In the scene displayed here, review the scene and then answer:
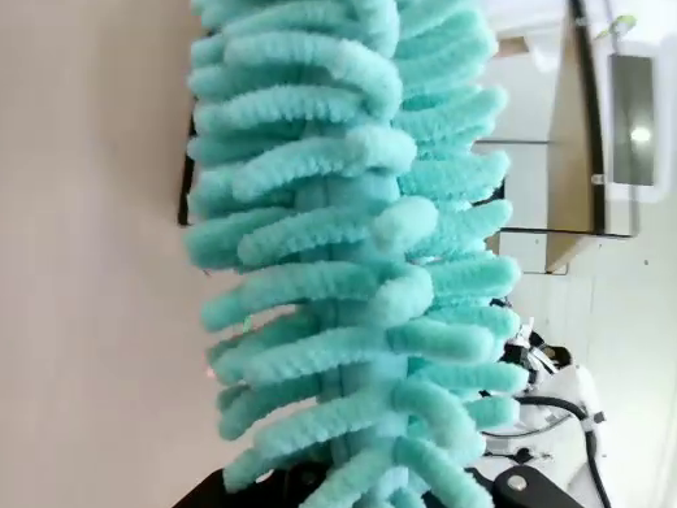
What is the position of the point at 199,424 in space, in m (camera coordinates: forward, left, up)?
(0.422, 0.136, -0.163)

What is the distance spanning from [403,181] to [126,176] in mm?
295

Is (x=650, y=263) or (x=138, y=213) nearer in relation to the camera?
(x=138, y=213)

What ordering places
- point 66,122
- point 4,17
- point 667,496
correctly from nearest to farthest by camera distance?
point 4,17 → point 66,122 → point 667,496

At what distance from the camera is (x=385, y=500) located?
0.09 m

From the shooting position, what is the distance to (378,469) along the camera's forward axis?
0.290ft

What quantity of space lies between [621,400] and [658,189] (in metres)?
3.37

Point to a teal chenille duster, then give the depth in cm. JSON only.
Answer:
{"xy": [347, 251], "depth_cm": 9.3}

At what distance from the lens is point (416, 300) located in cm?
8.7

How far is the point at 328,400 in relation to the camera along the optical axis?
94 millimetres

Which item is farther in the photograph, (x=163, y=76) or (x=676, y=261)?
(x=676, y=261)

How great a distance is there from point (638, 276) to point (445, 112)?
360.2 centimetres

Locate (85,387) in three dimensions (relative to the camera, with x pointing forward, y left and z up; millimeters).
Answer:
(293, 182, -93)

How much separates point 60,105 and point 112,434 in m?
0.24

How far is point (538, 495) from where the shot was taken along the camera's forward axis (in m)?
0.09

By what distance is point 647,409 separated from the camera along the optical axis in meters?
2.84

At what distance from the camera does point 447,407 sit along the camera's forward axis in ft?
0.29

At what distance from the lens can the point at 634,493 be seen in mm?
2806
